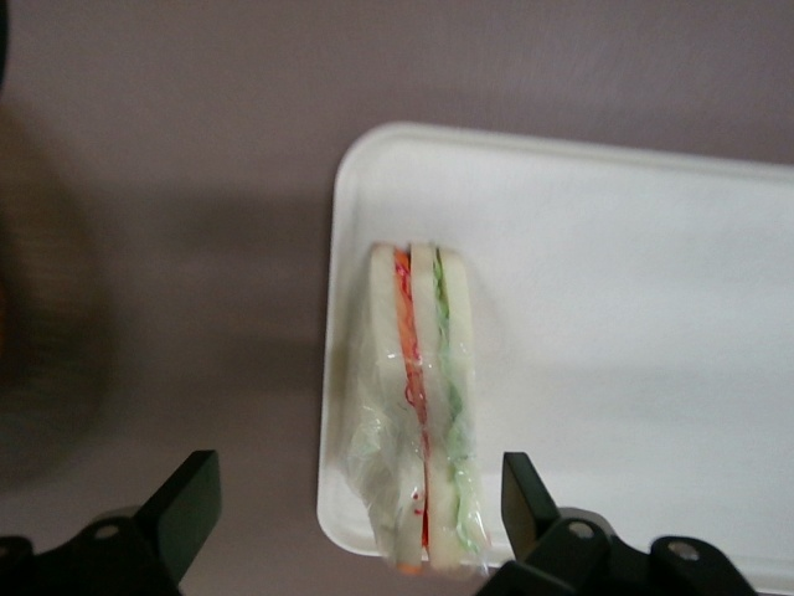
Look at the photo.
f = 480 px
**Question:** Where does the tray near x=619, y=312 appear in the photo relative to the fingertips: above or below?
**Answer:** In the photo, the tray near x=619, y=312 is above the fingertips.

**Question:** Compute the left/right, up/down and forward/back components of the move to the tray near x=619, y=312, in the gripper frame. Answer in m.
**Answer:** It's 0.135 m to the right, 0.030 m up and 0.109 m forward in the gripper's frame.

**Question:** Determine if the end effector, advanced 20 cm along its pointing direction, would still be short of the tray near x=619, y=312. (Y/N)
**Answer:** N

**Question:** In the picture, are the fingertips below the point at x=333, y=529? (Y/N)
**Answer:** N.

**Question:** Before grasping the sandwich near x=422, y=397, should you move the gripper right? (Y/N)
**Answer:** Y

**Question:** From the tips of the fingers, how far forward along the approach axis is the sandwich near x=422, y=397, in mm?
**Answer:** Around 55 mm to go.

